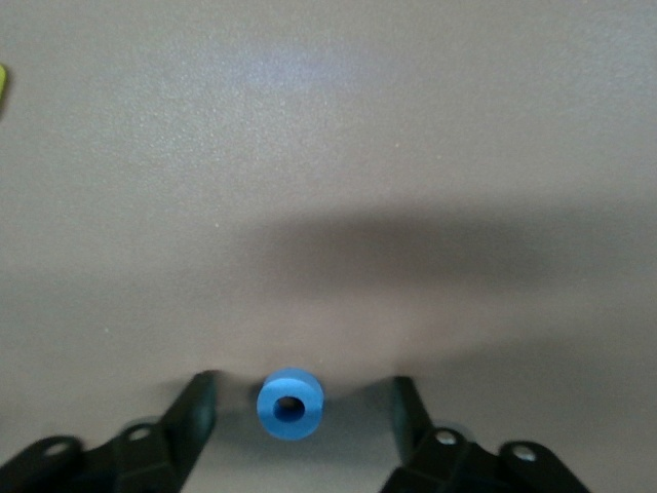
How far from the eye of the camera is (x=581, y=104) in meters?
0.131

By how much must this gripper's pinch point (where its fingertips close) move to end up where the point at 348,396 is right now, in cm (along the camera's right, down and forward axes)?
(1.7, -0.3, -1.2)

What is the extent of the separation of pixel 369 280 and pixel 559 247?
0.068m

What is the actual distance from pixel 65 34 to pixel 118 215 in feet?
0.211

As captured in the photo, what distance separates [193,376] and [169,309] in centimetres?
2.7

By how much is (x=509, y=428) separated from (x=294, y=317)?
0.092m

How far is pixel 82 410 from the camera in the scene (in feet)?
0.521

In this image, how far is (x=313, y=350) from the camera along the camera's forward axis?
0.491 ft

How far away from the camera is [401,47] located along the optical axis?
131 mm

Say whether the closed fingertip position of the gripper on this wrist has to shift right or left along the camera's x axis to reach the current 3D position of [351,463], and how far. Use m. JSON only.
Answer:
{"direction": "right", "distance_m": 0.019}

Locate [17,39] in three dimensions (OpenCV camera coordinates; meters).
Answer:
(-0.109, -0.073, 0.138)

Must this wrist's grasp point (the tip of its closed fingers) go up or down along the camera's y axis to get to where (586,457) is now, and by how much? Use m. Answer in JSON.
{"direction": "down", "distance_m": 0.020}

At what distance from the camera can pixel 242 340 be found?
151 millimetres

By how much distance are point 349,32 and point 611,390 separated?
159 mm

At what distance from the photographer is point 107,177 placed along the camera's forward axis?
0.471 ft

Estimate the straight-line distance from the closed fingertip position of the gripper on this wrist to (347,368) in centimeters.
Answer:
2.6

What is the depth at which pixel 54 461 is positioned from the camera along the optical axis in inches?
3.87

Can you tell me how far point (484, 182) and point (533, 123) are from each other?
25 millimetres

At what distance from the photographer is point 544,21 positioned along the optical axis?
128 mm

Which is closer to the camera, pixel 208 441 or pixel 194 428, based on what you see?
pixel 194 428

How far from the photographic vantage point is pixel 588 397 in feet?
0.481

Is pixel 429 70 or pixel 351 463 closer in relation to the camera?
pixel 429 70

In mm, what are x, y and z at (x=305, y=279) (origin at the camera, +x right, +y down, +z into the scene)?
(-9, 12, 146)

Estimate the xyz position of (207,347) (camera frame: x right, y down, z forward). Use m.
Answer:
(-0.047, 0.038, 0.152)

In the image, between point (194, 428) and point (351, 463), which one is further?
point (351, 463)
